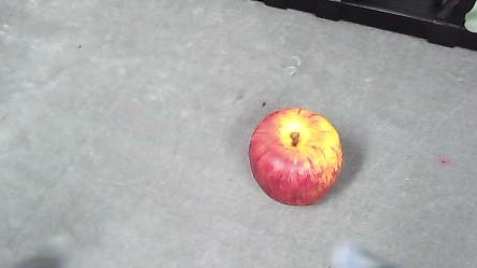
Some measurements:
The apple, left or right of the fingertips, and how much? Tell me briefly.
Relative to the jaws, the side-to-side position of the apple is 7 cm right.
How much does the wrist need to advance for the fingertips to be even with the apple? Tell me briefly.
Measured along the approach axis, the fingertips are short of the apple by 22 cm.
